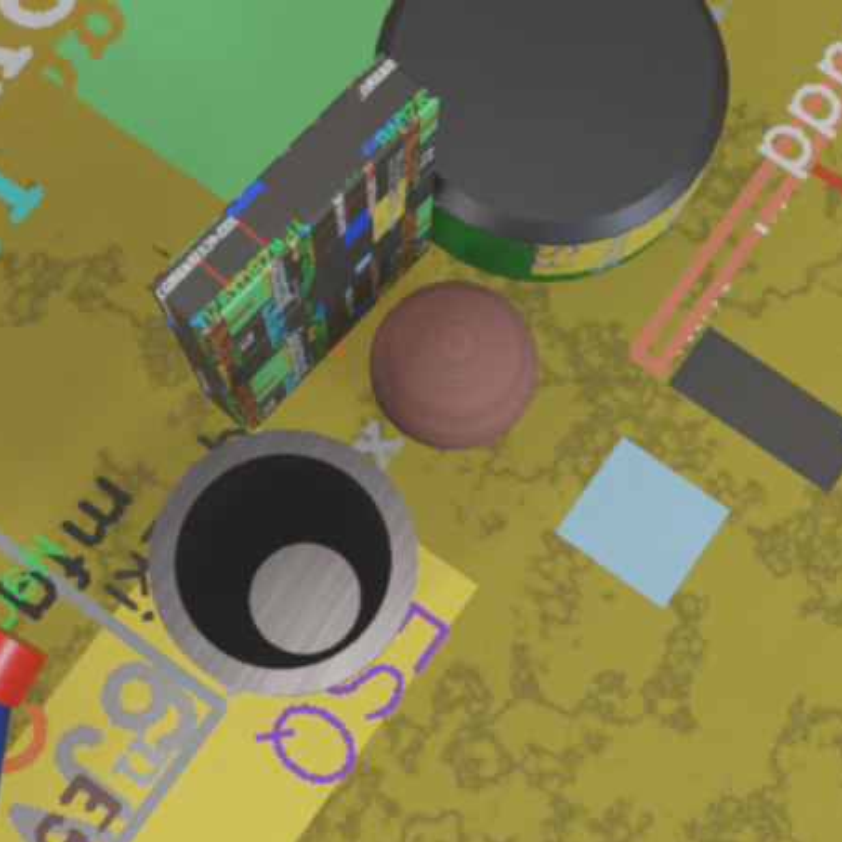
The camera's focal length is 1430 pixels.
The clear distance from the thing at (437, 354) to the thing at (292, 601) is 2.2 cm.
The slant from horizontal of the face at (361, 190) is 89°.
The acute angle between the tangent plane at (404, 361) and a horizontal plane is 38°.
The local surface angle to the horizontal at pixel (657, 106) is 0°.
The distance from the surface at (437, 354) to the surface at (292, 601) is 7.1 cm.
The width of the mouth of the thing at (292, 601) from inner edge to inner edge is 4.2 cm.
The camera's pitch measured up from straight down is 13°.
